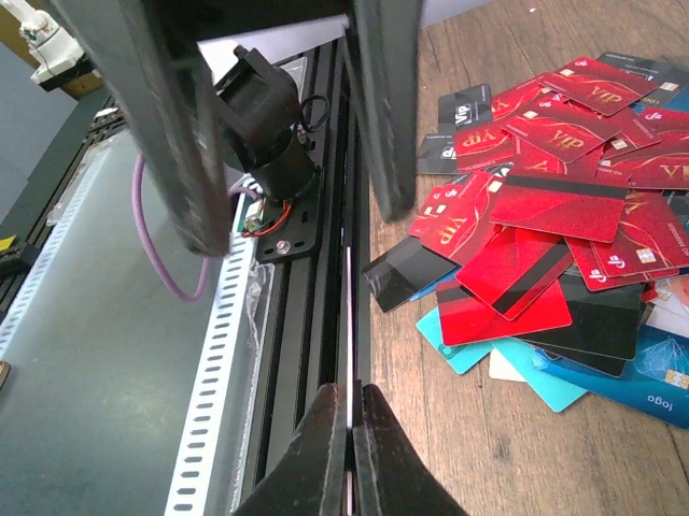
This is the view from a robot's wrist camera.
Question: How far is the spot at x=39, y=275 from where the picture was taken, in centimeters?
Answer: About 61.5 centimeters

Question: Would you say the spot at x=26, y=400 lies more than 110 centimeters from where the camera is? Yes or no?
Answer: No

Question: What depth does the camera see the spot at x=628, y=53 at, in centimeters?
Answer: About 39.2 centimeters

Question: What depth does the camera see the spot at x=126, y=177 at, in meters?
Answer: About 0.672 meters

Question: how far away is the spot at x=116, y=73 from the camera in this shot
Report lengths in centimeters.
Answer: About 7.5 centimeters

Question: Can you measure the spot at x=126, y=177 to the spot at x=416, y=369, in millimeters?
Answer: About 581 millimeters

